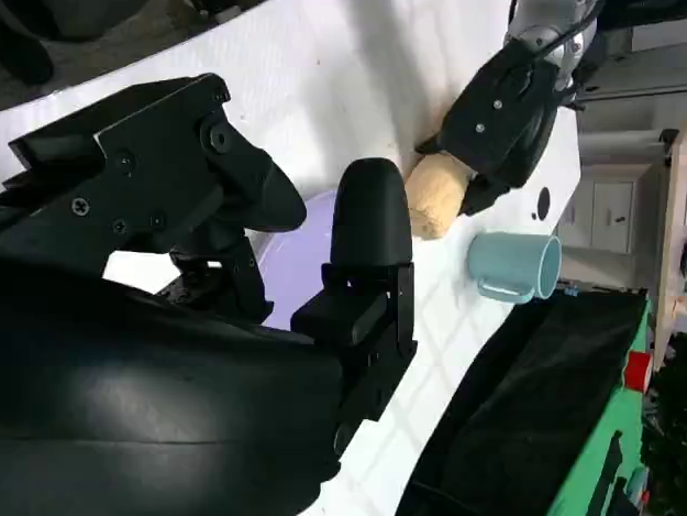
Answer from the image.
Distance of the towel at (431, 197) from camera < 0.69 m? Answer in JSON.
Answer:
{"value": true}
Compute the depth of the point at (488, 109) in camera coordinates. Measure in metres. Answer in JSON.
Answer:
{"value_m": 0.319}
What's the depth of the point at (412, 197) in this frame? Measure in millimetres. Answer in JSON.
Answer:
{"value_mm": 387}
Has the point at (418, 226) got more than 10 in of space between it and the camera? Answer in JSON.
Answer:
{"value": true}
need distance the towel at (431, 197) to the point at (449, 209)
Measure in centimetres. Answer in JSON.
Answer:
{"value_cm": 2.1}
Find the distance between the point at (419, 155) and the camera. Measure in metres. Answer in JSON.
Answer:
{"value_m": 0.430}
